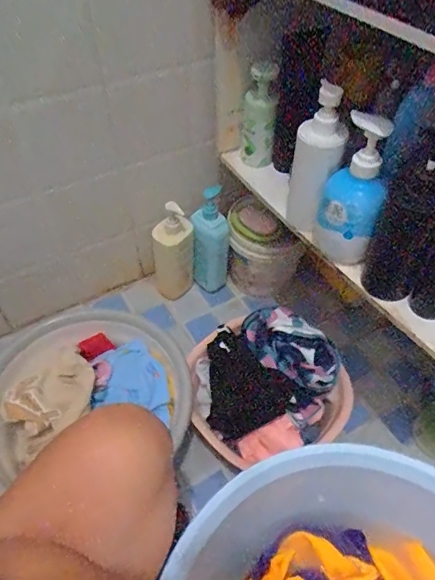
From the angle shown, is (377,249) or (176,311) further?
(176,311)

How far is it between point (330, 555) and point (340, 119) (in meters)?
0.534

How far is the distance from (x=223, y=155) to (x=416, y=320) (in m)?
0.482

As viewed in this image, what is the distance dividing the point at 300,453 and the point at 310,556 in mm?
136

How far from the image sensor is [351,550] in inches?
19.80

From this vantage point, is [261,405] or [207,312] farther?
[207,312]

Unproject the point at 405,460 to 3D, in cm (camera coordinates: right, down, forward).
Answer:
(20.6, 18.7, 46.6)

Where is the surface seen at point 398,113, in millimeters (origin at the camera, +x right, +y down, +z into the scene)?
(212, -208, 500)

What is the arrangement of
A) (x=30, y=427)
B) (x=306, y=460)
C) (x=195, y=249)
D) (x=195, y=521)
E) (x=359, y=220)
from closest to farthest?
1. (x=195, y=521)
2. (x=306, y=460)
3. (x=359, y=220)
4. (x=30, y=427)
5. (x=195, y=249)

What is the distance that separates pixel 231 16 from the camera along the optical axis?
0.666 metres

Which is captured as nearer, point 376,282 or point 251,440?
point 376,282

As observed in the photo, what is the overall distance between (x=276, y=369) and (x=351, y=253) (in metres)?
0.241

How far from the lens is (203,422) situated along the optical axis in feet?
2.376

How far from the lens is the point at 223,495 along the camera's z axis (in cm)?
44.0

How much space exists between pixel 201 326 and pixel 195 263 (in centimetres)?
16.9

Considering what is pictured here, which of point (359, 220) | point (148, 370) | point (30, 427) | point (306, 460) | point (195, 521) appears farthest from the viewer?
point (148, 370)

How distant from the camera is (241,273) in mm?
993

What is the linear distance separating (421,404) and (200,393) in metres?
0.417

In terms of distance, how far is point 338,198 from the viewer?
559 millimetres

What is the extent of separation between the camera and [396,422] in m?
0.814

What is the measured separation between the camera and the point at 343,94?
53.2 centimetres

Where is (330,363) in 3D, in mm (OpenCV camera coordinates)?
(191, 124, 717)

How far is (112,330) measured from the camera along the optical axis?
0.860 metres
